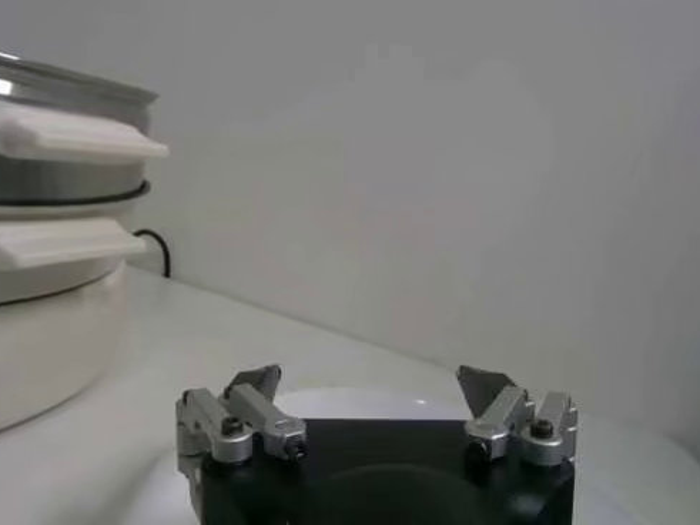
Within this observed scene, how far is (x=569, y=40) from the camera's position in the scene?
43.0 cm

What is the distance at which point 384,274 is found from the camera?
519 millimetres

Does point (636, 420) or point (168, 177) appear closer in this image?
point (636, 420)

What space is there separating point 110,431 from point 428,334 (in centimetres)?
32.4

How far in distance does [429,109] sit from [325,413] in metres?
0.314

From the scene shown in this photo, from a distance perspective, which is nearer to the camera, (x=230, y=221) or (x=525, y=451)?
(x=525, y=451)

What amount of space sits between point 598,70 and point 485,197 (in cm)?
15.0

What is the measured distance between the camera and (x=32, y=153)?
0.210 metres

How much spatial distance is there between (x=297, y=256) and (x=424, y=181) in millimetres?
169

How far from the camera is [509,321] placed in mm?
487

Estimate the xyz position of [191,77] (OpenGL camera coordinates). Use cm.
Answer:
(-19.1, 22.3, -56.2)

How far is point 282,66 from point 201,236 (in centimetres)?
22.5

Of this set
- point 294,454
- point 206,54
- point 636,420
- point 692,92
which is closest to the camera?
point 294,454

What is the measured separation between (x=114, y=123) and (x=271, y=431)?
21.1cm

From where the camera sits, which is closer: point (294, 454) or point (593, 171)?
point (294, 454)

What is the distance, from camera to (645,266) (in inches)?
17.40

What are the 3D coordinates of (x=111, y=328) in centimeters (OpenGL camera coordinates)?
(-17.6, -4.9, -34.3)

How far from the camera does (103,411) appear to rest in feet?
1.064

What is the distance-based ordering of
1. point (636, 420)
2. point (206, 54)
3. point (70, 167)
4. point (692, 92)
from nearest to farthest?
point (70, 167) < point (692, 92) < point (636, 420) < point (206, 54)

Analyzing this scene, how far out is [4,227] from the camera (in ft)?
0.747

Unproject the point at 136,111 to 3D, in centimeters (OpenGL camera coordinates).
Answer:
(-13.7, 9.6, -29.7)

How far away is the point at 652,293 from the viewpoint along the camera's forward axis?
445 mm

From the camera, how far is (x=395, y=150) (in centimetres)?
49.5
